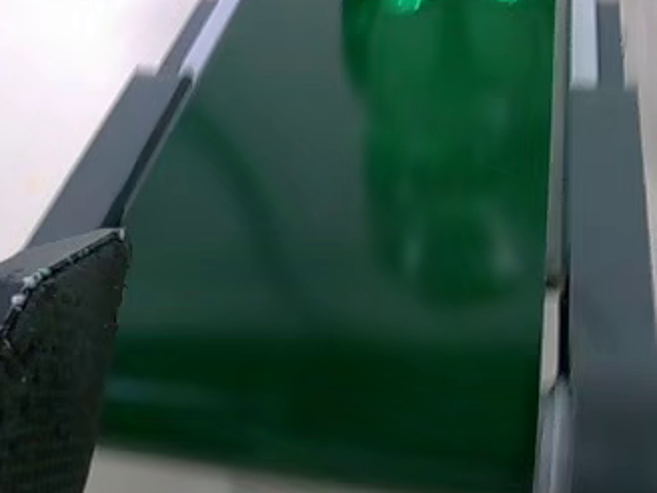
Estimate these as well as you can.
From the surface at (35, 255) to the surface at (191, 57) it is twelve centimetres.
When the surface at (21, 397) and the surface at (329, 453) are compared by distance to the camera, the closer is the surface at (21, 397).
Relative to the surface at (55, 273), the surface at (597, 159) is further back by seven centimetres.
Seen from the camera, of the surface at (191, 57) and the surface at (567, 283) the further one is the surface at (191, 57).
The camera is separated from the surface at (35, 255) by nine centimetres.
